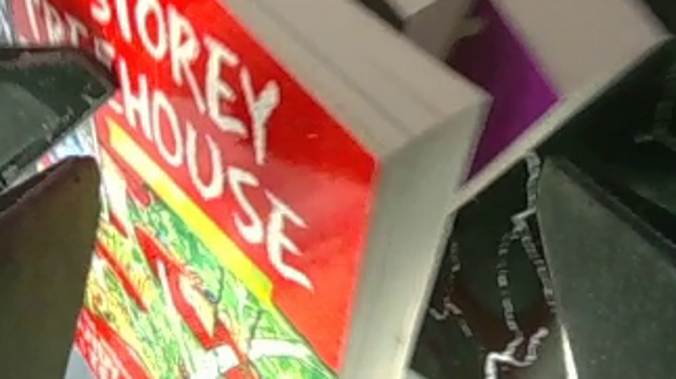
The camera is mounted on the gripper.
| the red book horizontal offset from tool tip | 0.005 meters to the left |
